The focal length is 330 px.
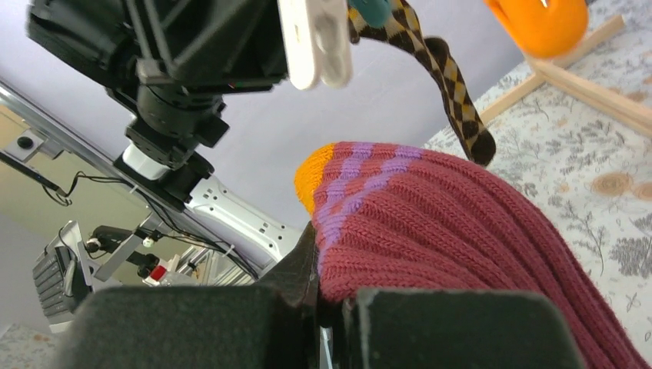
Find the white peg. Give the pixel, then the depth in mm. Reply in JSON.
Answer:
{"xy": [314, 38], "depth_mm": 108}

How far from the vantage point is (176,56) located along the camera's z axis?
14.4 cm

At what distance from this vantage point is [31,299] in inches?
72.45

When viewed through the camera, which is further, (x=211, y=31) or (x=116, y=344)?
(x=211, y=31)

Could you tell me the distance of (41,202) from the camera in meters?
1.827

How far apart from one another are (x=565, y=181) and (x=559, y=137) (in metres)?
0.096

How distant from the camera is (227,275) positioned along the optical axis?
1041mm

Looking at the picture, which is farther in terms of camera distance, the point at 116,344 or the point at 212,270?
the point at 212,270

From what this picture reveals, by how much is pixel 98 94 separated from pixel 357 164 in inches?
29.36

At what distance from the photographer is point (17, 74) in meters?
0.627

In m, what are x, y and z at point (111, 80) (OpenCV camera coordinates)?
(-0.155, -0.077, 0.235)

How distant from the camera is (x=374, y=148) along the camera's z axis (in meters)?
0.116

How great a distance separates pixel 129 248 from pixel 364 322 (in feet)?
2.915

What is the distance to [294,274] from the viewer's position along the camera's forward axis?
87 mm

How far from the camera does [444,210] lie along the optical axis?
9.2cm

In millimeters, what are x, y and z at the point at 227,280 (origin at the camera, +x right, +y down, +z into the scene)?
(-313, 283, 1019)

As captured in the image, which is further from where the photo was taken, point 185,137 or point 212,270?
point 212,270

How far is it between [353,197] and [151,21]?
0.417 ft
